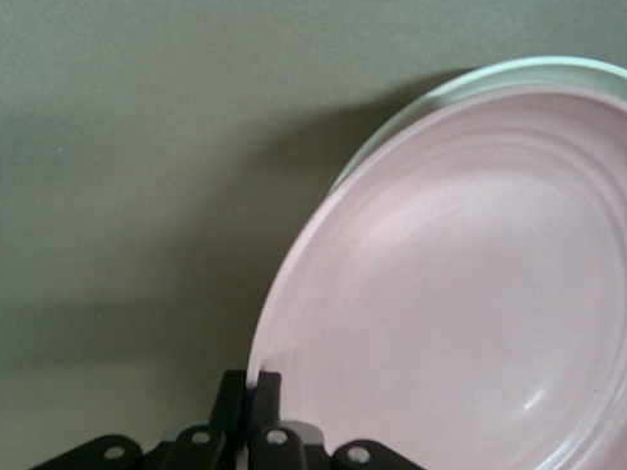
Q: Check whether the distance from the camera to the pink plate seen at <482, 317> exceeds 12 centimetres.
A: yes
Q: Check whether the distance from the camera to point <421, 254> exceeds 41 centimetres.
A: no
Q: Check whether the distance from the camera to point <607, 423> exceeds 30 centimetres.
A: no
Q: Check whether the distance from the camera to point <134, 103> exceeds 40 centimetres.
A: no
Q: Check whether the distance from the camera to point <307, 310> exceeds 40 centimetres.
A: no
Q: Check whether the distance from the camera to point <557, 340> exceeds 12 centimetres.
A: yes
